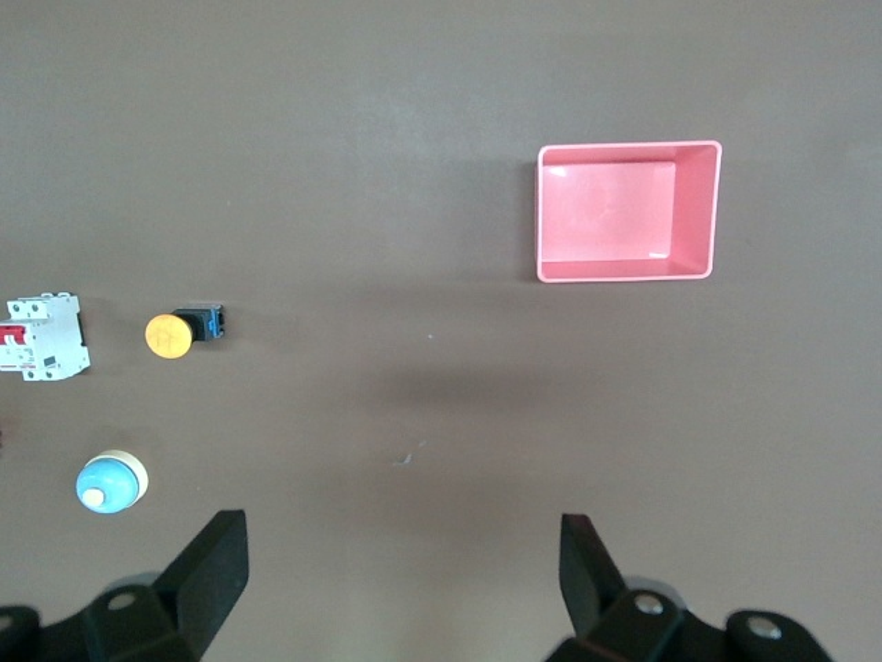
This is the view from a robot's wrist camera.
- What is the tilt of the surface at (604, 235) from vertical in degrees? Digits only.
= 89
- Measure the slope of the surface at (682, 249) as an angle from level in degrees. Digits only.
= 83
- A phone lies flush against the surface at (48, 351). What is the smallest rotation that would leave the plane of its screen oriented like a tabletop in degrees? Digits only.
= 87
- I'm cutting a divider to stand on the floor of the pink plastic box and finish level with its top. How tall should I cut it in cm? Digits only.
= 5.9
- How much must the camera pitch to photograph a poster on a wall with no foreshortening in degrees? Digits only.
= 77
